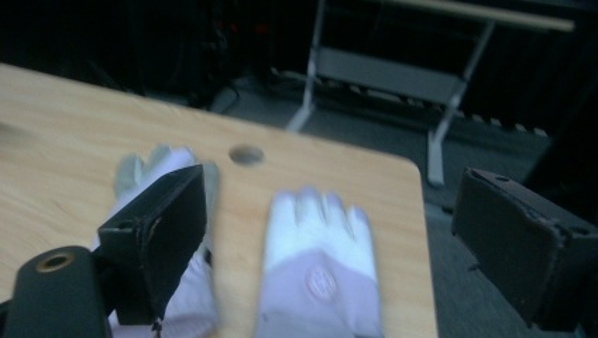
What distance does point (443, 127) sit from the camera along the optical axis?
159.9 cm

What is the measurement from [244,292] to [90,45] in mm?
1546

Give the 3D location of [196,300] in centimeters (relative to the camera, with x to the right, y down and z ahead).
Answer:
(-7.8, 10.2, 23.5)

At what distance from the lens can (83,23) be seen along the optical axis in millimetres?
1305

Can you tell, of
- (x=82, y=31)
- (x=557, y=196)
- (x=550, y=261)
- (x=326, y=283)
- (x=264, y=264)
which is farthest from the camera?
(x=82, y=31)

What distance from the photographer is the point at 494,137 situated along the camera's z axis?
1896mm

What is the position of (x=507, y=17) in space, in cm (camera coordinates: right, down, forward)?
(76.8, -55.7, 112.0)

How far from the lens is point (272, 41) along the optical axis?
6.358 feet

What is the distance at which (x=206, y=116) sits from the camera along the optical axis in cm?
51.3

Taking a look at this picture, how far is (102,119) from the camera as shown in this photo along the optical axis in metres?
0.47

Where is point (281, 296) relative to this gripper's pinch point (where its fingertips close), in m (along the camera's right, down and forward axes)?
(-0.022, 0.095, 0.131)

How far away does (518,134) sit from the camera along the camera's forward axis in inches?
77.94

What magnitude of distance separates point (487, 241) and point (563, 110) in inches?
94.56

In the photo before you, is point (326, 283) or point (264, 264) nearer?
point (326, 283)

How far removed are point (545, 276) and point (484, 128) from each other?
7.372 ft

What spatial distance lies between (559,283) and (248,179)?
1.181ft

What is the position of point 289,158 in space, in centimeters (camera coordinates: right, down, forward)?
(-1.3, -1.5, 44.9)

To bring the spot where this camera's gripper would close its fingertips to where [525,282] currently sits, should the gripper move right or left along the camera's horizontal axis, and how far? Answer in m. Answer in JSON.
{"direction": "right", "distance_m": 0.041}

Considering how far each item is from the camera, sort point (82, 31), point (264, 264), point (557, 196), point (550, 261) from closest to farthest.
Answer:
point (550, 261) → point (264, 264) → point (557, 196) → point (82, 31)

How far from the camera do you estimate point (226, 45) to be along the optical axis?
182.1 cm

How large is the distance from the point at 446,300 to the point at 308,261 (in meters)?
0.91

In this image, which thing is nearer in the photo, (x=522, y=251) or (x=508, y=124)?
(x=522, y=251)

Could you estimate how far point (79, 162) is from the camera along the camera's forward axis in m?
0.39

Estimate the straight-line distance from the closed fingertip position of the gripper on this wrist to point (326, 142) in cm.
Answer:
38.4

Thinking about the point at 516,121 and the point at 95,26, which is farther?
the point at 516,121

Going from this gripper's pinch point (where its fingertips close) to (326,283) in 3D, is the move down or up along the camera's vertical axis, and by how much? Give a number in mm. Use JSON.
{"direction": "down", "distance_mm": 89}

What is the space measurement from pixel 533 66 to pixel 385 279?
2022mm
